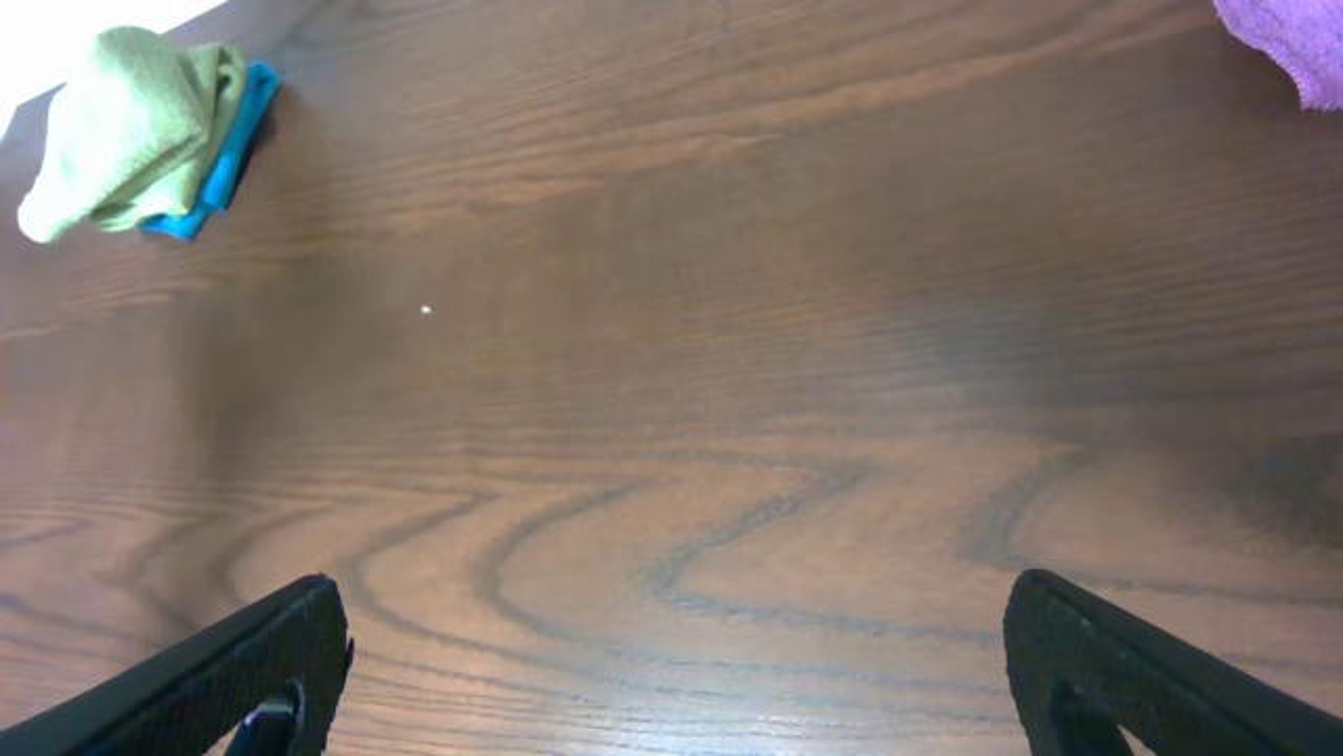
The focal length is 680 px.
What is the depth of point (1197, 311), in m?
0.258
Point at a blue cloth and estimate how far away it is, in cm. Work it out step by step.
Pixel: (179, 227)
Edge pixels: (171, 233), (278, 77)
Size in pixels = √((278 − 171)² + (233 − 77)²) = 189 px
Physical size ≈ 16.0 cm
Distance from the camera = focal length × physical size / size in pixels = 680 × 16.0 / 189 = 57.6 cm
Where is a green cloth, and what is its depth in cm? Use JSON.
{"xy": [147, 101], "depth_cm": 52.1}
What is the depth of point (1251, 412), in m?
0.242
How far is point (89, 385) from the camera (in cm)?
56.6
